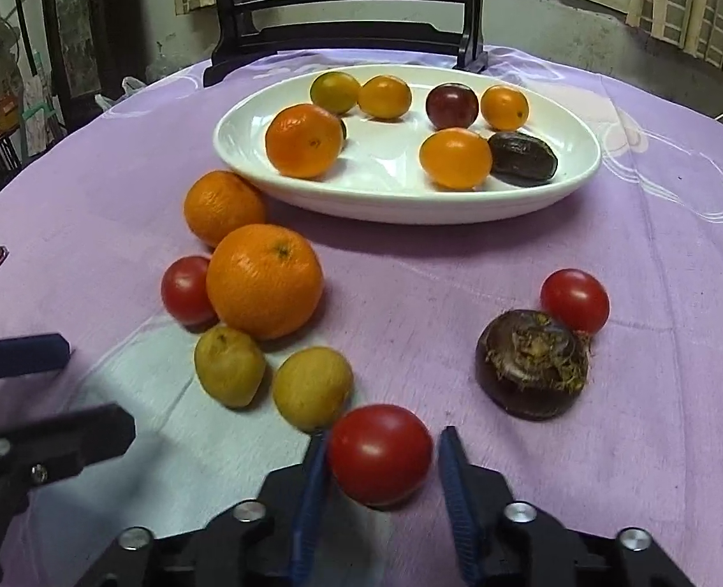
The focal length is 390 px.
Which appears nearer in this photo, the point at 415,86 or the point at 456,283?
the point at 456,283

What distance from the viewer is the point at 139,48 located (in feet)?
3.835

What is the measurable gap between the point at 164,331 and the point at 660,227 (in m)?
0.286

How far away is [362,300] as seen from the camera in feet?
0.544

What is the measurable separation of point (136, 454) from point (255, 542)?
0.277 ft

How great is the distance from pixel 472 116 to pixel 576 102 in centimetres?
16.6

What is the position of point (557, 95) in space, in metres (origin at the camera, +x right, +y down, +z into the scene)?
(0.196, -0.212, 0.333)

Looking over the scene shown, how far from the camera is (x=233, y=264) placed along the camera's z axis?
0.136 meters

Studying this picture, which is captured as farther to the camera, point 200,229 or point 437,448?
point 200,229

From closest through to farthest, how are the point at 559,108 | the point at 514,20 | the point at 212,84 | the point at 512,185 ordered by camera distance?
the point at 512,185
the point at 559,108
the point at 212,84
the point at 514,20

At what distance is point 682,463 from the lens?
101 mm

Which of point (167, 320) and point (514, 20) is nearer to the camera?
point (167, 320)

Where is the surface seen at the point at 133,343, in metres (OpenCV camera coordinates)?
(-0.106, 0.020, 0.159)

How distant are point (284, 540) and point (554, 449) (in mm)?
96

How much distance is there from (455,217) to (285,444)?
0.378 feet

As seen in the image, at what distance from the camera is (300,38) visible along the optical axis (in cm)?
45.1

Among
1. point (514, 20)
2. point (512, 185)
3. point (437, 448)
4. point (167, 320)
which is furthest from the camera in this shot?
point (514, 20)

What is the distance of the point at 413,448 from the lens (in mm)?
100

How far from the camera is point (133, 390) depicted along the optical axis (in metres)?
0.142

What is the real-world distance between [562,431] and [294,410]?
0.093 m

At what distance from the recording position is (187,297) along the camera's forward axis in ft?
0.494

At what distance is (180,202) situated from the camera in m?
0.236

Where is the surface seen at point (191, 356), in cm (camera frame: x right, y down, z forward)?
(-7.2, 2.5, 15.2)
